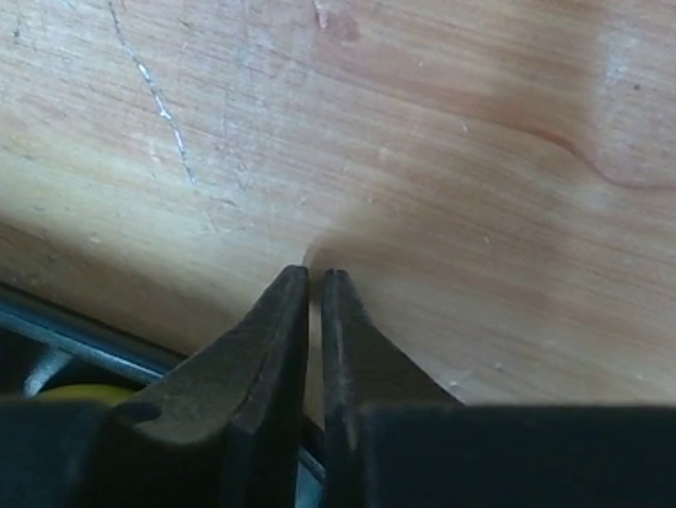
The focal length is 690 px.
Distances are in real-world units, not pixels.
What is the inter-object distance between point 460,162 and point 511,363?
4.6 centimetres

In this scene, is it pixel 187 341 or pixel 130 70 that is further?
pixel 187 341

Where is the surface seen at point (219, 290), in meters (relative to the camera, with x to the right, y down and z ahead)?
(-0.027, 0.008, 0.160)

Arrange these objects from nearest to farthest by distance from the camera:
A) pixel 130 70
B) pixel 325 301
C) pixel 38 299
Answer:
pixel 325 301 → pixel 130 70 → pixel 38 299

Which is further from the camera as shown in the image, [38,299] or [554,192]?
[38,299]

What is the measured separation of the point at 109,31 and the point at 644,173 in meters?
0.110

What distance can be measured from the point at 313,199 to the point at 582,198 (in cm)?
5.4

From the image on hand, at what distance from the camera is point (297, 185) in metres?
0.144

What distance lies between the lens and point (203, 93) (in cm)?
14.1

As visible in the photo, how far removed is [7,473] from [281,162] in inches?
4.49

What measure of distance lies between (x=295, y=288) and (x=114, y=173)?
54 millimetres

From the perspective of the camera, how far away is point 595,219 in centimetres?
13.1

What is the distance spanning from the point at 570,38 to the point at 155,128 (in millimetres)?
86

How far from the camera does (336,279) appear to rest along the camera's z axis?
13.6 cm

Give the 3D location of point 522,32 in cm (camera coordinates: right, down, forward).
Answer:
(3.3, -4.0, 12.0)

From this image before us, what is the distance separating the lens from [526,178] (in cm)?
13.1

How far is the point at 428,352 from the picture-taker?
153mm

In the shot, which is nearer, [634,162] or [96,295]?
[634,162]

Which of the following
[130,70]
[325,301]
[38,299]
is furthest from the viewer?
[38,299]

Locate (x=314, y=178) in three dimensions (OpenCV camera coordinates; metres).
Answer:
(-0.005, -0.016, 0.143)

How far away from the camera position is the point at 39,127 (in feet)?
0.506

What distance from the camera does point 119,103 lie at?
14.7 centimetres

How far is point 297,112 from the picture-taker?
0.137m
